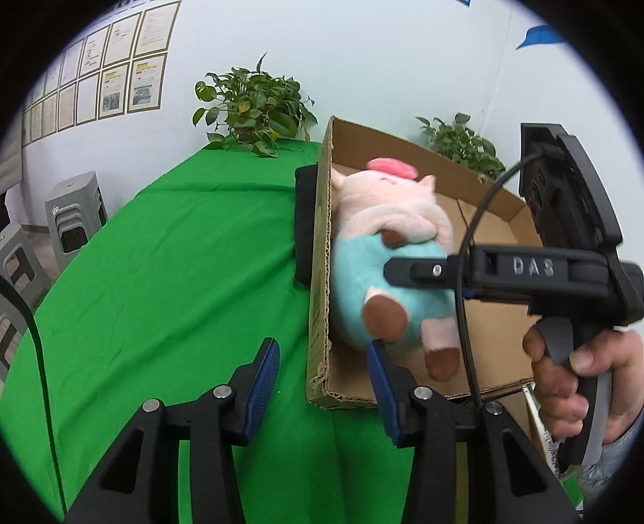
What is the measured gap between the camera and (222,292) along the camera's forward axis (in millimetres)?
233

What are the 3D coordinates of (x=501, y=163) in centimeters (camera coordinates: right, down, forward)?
(81.5, -50.5, 81.8)

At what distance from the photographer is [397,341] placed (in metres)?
0.131

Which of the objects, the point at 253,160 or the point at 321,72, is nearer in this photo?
the point at 253,160

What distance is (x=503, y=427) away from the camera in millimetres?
51

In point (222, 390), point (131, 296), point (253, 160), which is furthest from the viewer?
point (253, 160)

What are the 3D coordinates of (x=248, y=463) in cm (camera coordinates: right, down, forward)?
(-5.2, 13.2, 12.9)

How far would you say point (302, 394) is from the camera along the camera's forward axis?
0.179 meters

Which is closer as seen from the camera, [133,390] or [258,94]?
[133,390]

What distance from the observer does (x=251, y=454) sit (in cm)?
13.5

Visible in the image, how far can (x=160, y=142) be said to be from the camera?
1035mm

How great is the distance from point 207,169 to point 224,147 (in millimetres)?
189

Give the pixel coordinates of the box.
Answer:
(494, 331)

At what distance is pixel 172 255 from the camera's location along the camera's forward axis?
0.256 meters

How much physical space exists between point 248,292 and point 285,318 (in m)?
0.048

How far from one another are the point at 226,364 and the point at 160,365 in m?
0.060

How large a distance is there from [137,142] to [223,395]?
1648 mm

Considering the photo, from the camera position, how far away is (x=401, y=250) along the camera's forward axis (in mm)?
144
